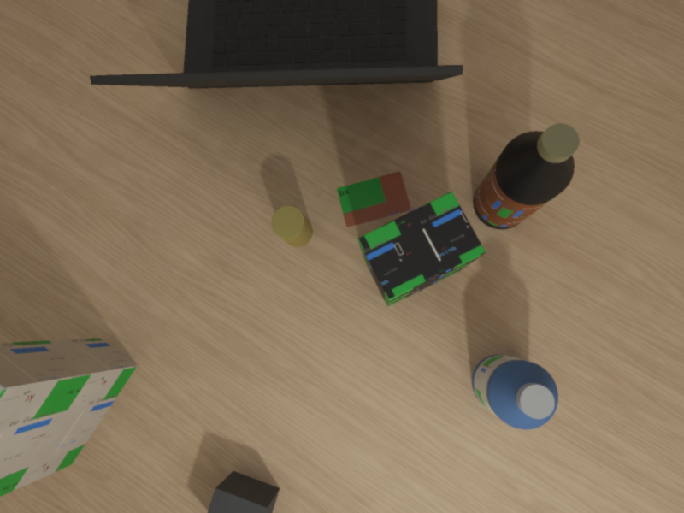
I'd like to know how much farther the point at (124, 353) is than the box at (420, 249) from where the camera is. Use millimetres. Reply in plain English.
The point at (124, 353) is farther by 178 millimeters.
the depth at the point at (293, 7) in millimetres? Reply in plain English.
The camera is 637 millimeters from the point at (293, 7).
For the laptop at (303, 44) and the bottle at (527, 176), whose distance to the camera is larger? Reply in plain English.
Farther: the laptop
The point at (63, 446) is less than 270 millimeters from camera, true?
no
